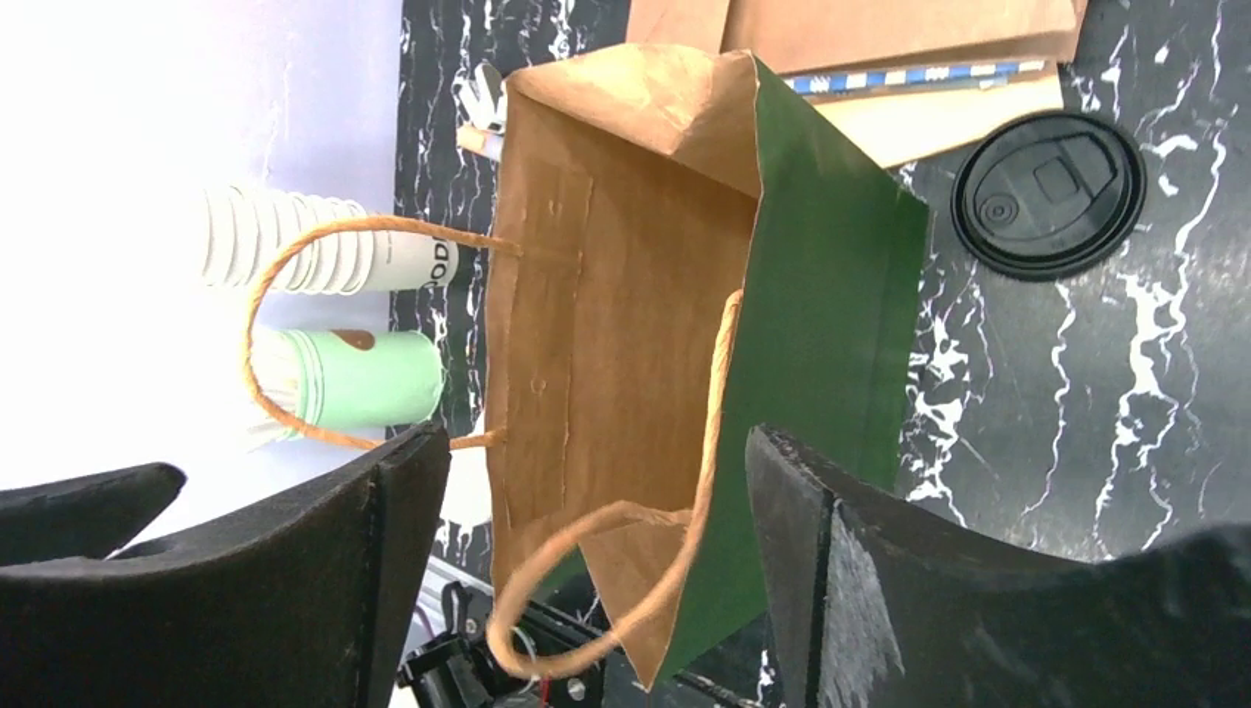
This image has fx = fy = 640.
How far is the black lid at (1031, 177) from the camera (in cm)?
33.1
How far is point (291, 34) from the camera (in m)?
0.669
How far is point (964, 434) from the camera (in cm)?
39.1
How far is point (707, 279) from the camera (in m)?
0.380
